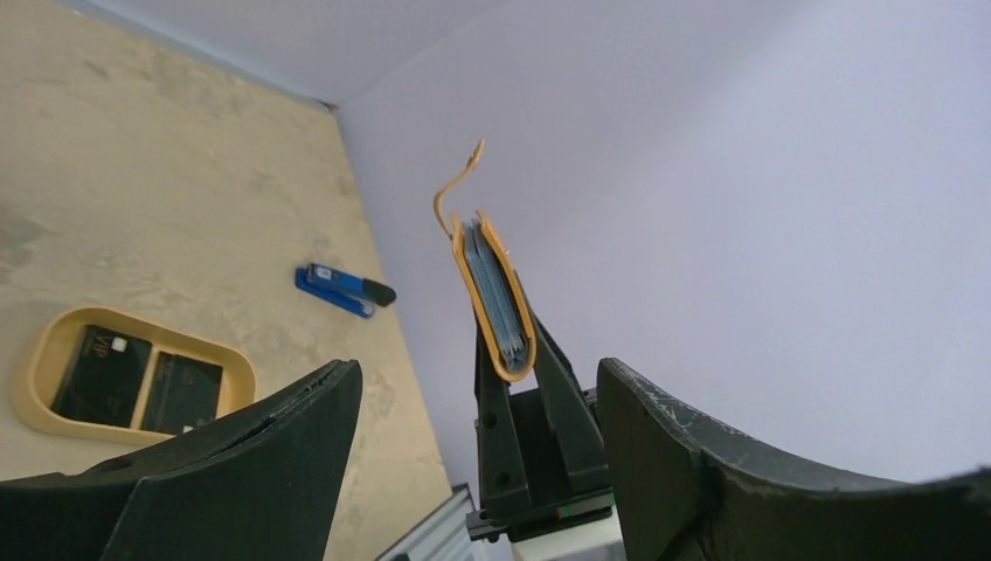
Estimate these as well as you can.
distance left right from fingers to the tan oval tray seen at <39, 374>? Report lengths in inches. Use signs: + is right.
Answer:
-14.0
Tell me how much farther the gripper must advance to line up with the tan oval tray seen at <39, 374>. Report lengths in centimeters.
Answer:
13.0
